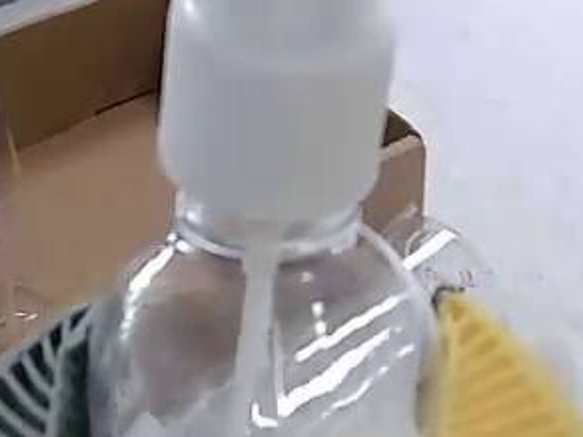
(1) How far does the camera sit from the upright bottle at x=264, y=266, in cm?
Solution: Maybe 10.6 centimetres.
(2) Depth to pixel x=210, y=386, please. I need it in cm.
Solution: That's 10.8 centimetres.
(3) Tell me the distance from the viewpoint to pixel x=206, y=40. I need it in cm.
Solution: Maybe 9.1 centimetres.
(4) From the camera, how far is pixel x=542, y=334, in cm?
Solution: Close to 30.3 centimetres.
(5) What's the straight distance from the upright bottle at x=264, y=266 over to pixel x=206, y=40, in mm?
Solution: 29 millimetres or so.
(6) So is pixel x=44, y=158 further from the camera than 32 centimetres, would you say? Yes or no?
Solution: yes
